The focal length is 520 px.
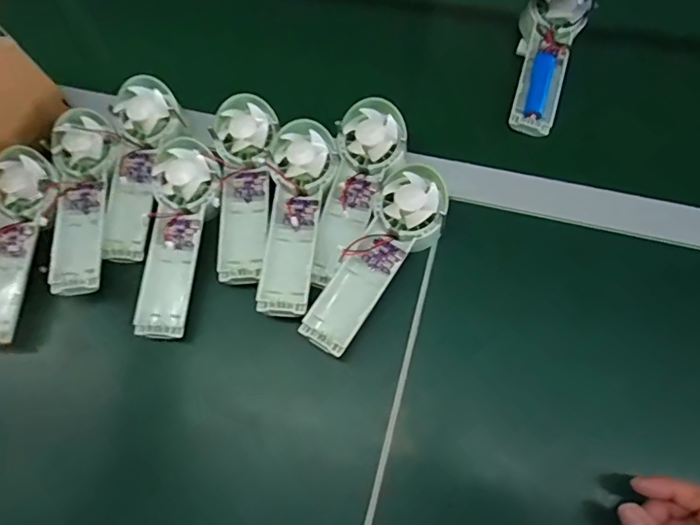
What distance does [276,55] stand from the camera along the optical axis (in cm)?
68.8

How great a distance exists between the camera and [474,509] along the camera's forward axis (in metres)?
0.417

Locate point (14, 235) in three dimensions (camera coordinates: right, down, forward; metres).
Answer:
(-0.303, -0.026, 0.481)

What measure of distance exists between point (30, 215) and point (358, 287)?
31.3 centimetres

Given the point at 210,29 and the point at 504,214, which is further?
the point at 210,29

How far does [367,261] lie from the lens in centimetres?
44.4

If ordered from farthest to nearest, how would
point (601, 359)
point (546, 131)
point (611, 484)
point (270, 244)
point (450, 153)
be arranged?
1. point (450, 153)
2. point (601, 359)
3. point (546, 131)
4. point (270, 244)
5. point (611, 484)

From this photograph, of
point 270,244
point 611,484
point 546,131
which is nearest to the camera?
point 611,484

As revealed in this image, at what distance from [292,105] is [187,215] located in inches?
12.08

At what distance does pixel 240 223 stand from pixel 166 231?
6.5 centimetres

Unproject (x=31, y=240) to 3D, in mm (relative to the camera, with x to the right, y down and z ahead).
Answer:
(-290, -21, 485)

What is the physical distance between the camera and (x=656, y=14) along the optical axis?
2.265 feet

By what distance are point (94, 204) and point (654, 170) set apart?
0.995m

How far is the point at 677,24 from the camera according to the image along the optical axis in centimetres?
66.4

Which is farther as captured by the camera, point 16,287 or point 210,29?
point 210,29

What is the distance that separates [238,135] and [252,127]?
15 mm

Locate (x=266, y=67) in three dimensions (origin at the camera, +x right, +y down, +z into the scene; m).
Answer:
(-0.112, -0.264, 0.700)

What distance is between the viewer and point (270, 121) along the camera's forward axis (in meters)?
0.489

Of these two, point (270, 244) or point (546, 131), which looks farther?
point (546, 131)

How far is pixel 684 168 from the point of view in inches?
37.62

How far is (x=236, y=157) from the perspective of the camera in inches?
19.36

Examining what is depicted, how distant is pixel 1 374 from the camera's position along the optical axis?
0.445m

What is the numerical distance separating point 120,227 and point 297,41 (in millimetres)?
338
